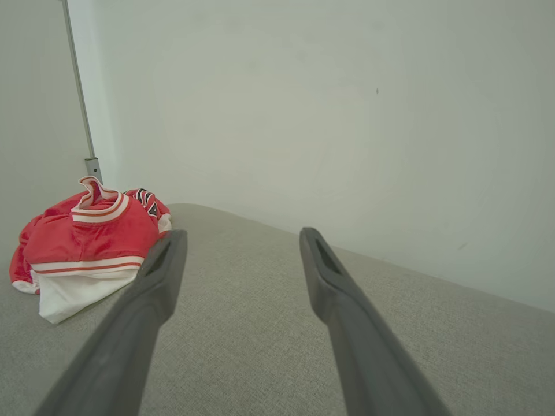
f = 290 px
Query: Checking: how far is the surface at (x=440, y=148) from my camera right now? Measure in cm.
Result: 50.1 centimetres
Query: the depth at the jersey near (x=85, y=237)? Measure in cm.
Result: 32.6 centimetres
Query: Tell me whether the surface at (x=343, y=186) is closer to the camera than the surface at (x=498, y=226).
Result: No
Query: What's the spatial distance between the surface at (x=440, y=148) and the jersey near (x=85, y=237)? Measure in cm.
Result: 55.6 centimetres
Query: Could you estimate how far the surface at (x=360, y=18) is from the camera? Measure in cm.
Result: 52.2 centimetres
